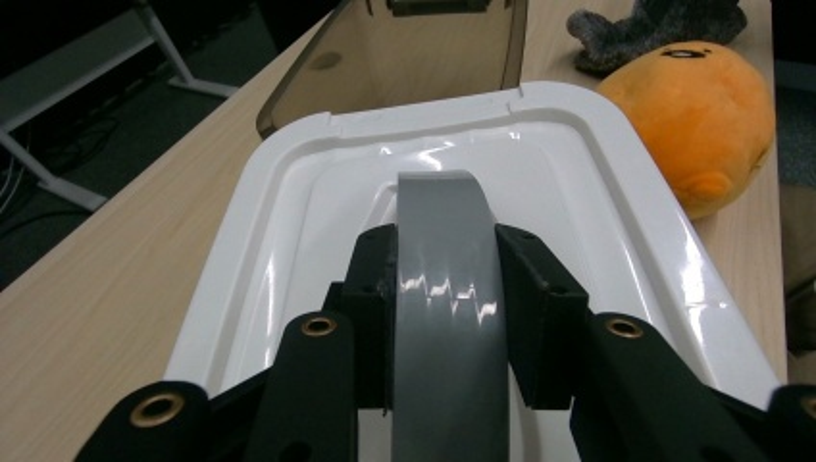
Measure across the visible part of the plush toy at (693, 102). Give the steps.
Real span ≈ 10.9 cm
Opposite edges: (656, 51), (750, 180)
Span in pixels = √((750 - 656)² + (180 - 51)²) = 160 px
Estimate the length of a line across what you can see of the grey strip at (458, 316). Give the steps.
Real span ≈ 2.2 cm
Opposite edges: (397, 316), (503, 316)
Span in pixels = 503 - 397 = 106 px
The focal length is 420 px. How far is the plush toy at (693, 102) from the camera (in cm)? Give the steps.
Distance from the camera = focal length × real span / span in pixels = 420 × 10.9 / 160 = 28.6 cm
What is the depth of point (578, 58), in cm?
46.6
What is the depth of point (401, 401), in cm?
7.9
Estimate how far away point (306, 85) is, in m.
0.318
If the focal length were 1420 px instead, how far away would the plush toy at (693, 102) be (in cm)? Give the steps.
Distance from the camera = focal length × real span / span in pixels = 1420 × 10.9 / 160 = 96.7 cm
